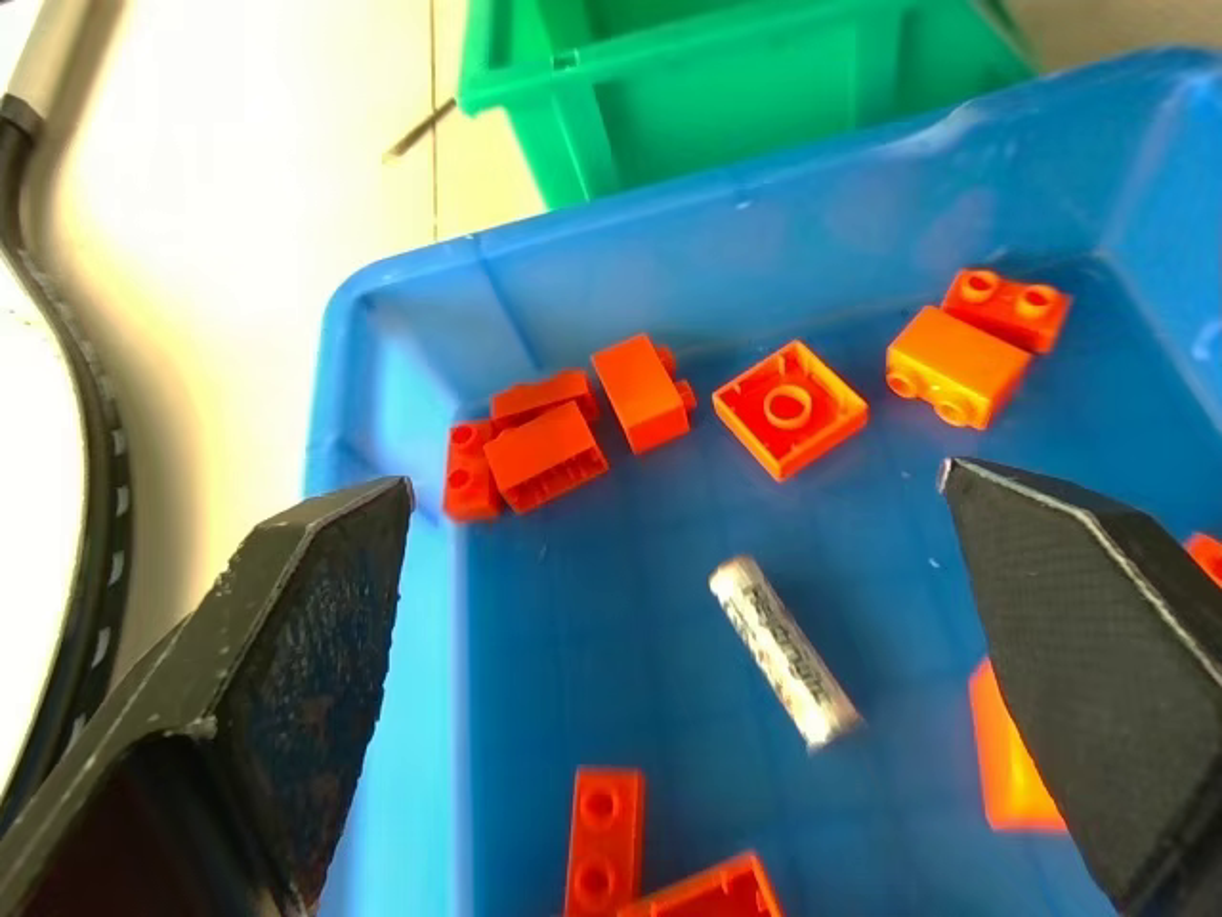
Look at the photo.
Q: Tell me if the battery would slide into a 1 inch opening without touching the sides. (Y/N)
A: Y
Q: What's the biggest dimension of the battery? Use a full sentence.
A: The longest visible dimension of the battery is 1.9 inches.
Q: Estimate depth: the battery. Use a full sentence.
A: From where the picture was taken, the battery is about 7.0 inches away.
